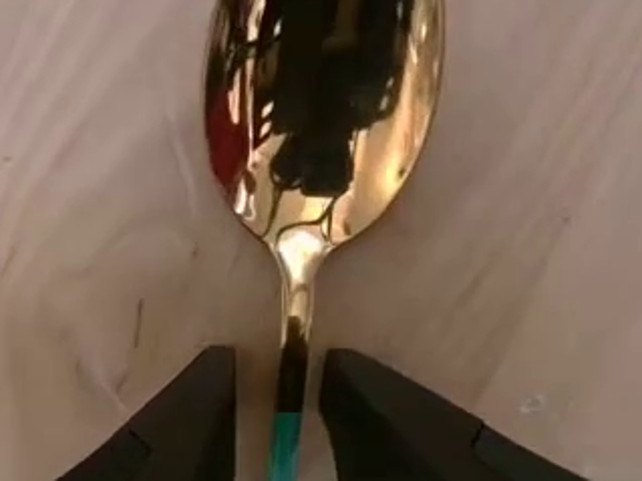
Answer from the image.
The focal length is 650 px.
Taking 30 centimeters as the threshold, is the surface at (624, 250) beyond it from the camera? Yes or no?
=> no
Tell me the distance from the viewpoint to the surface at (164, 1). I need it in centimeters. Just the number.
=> 10.0
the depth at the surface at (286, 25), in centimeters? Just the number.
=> 9.5
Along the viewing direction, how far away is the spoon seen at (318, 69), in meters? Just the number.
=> 0.096
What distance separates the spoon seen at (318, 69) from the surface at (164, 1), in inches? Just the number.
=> 1.1
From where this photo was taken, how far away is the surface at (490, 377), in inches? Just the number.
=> 4.4
